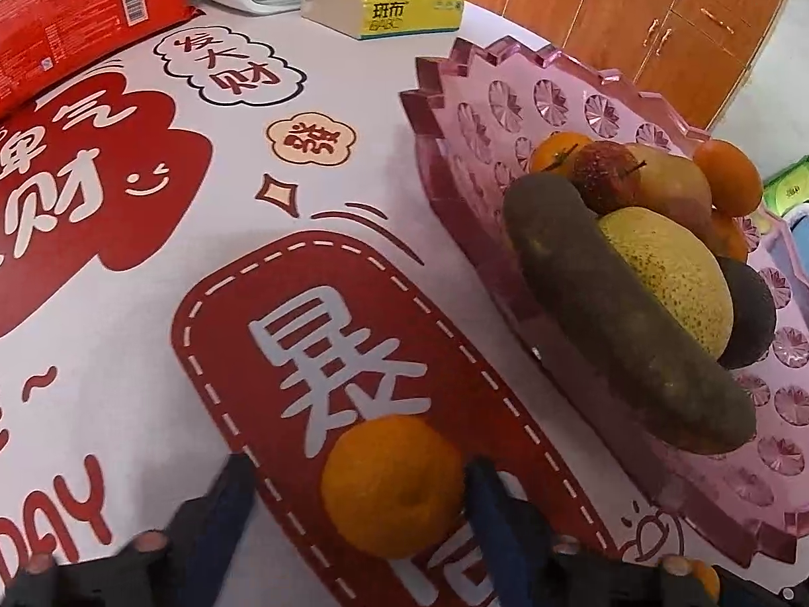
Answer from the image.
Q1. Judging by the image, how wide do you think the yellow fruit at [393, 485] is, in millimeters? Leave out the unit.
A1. 38

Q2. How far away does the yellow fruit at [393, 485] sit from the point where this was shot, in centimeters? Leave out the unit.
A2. 10

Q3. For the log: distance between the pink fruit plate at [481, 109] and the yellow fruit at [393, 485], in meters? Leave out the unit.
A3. 0.16

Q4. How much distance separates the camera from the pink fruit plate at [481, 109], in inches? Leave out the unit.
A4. 6

